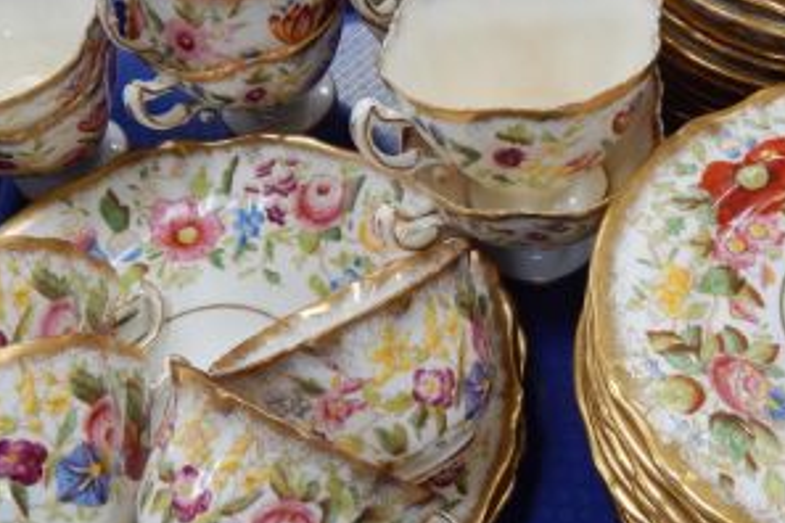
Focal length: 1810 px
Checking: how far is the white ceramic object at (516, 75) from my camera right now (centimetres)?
64.0 centimetres, roughly.
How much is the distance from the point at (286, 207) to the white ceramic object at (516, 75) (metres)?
Around 0.096 metres.
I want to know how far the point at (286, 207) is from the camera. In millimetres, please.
Approximately 653 millimetres.
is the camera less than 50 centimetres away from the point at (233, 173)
No
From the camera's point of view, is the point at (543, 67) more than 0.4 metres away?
Yes
